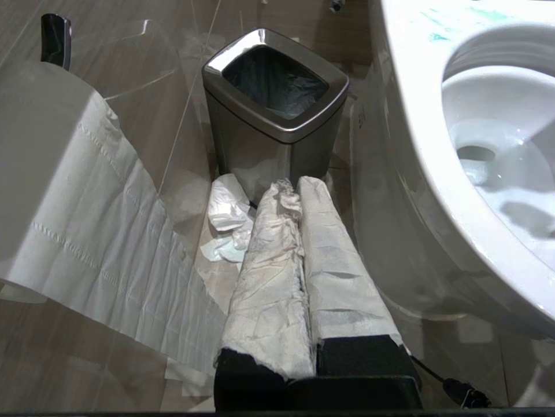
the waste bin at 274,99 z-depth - 75.1 centimetres
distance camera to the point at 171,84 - 55.1 centimetres
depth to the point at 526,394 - 69.3 centimetres
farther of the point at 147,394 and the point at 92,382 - the point at 147,394
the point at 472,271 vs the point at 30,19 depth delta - 12.6 centimetres
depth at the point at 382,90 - 52.2 centimetres
